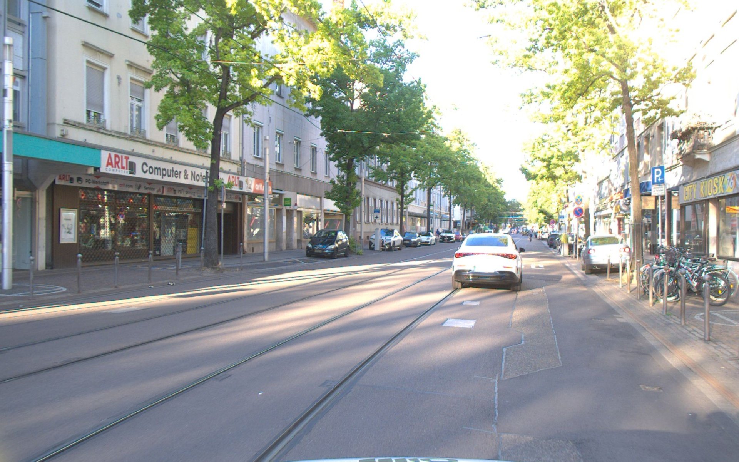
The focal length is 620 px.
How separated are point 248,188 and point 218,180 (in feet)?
26.2

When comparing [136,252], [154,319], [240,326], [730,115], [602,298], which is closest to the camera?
[240,326]

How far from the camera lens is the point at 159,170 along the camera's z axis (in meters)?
24.1

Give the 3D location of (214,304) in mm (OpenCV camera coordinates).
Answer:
(-3409, 1556, 13129)

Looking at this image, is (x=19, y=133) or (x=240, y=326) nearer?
(x=240, y=326)

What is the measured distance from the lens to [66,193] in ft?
71.5

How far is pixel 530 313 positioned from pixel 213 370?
707 centimetres

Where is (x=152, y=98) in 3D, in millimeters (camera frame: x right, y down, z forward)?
(-9628, -5290, 26789)

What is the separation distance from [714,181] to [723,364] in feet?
62.2

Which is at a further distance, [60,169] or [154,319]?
[60,169]

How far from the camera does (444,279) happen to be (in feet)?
65.3

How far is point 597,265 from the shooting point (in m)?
23.8

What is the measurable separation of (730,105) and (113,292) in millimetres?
22125

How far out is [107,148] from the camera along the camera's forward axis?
2403 centimetres

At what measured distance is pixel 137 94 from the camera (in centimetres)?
2614

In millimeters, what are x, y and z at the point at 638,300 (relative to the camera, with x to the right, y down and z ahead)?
(6170, 1637, 14593)

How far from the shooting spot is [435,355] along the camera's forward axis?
7744 mm

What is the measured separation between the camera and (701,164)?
26.4 m

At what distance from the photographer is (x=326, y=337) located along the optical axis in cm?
870

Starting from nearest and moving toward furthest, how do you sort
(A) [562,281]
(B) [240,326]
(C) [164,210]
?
(B) [240,326], (A) [562,281], (C) [164,210]

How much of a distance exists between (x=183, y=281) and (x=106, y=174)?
5.43 metres

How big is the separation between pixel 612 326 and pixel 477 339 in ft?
9.20
